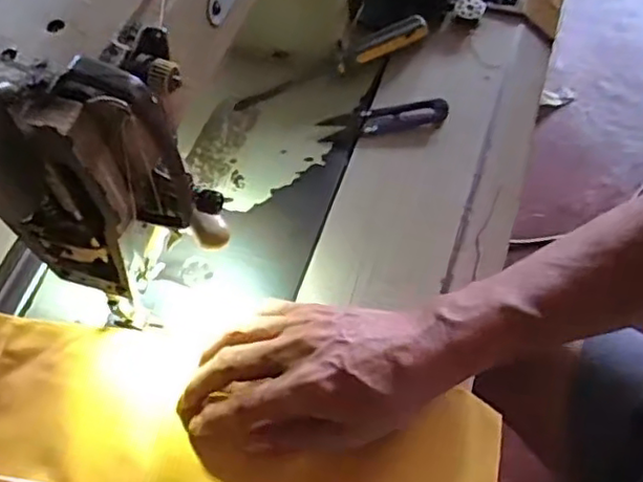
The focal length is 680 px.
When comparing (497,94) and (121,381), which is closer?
(121,381)

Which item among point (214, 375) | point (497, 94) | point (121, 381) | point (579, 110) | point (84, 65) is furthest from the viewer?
point (579, 110)

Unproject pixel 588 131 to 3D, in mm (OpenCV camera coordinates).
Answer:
(597, -245, 1523)

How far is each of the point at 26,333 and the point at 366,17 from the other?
0.375m

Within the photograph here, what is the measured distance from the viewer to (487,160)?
52.4 cm

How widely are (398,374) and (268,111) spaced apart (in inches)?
10.31

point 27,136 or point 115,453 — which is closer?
point 27,136

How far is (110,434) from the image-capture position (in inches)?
16.11

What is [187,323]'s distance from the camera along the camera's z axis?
447 mm

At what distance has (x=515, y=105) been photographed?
555mm

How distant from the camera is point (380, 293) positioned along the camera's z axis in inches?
17.83

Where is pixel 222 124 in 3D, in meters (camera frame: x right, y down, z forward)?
(-0.079, -0.094, 0.543)

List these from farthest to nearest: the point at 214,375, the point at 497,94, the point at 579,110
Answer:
the point at 579,110 → the point at 497,94 → the point at 214,375

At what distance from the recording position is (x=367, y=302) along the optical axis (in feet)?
1.479

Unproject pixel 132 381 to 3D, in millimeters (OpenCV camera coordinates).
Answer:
(-120, 90, 427)

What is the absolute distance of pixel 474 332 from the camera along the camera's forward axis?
38.5cm

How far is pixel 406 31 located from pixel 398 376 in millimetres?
310

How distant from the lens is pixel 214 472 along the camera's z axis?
1.293ft

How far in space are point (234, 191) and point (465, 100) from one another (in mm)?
198

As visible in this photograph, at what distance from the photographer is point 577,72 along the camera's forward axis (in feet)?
5.286

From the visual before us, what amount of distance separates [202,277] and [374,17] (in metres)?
0.280

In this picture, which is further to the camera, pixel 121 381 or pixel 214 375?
pixel 121 381

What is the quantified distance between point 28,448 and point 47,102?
24.4 cm
